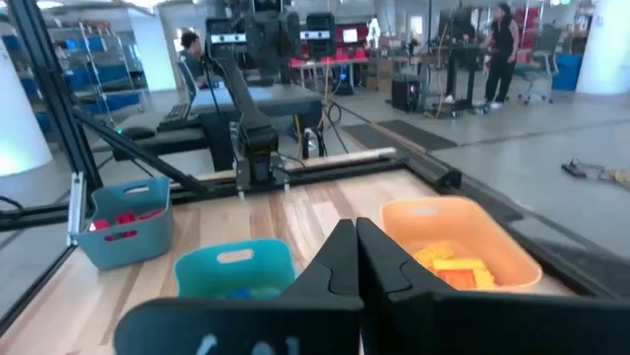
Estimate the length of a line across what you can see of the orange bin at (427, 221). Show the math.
Physical size ≈ 21.4 cm
Edges: (385, 204), (540, 269)
Apparent size = √((540 − 385)² + (269 − 204)²) = 168 px
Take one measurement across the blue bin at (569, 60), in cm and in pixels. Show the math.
Physical size ≈ 50.8 cm
Edges: (564, 90), (569, 55)
Apparent size = √((569 − 564)² + (90 − 55)²) = 35 px
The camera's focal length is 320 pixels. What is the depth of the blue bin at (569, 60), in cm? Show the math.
Distance from the camera = focal length × physical size / apparent size = 320 × 50.8 / 35 = 464.5 cm
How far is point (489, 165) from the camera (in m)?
3.04
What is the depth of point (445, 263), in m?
0.43
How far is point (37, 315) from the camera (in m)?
0.43
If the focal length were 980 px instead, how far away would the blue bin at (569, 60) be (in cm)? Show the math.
Distance from the camera = focal length × physical size / apparent size = 980 × 50.8 / 35 = 1422.4 cm
